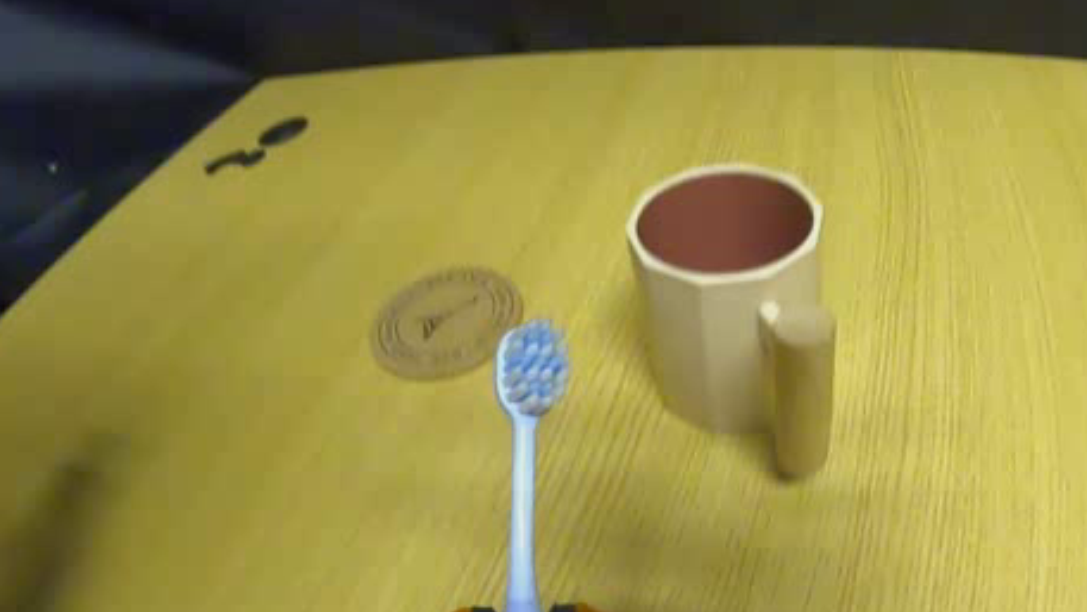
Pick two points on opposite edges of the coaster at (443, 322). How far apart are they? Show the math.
True span ≈ 9.1 cm
Edge pixels: (371, 349), (522, 298)
Span in the image = sqrt((522 - 371)^2 + (349 - 298)^2) = 159 px
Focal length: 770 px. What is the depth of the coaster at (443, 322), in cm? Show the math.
Depth = focal length * true span / span in the image = 770 * 9.1 / 159 = 44.1 cm
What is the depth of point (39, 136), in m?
0.827
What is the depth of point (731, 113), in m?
0.530
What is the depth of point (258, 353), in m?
0.449
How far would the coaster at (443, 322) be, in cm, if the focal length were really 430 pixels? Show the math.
Depth = focal length * true span / span in the image = 430 * 9.1 / 159 = 24.6 cm
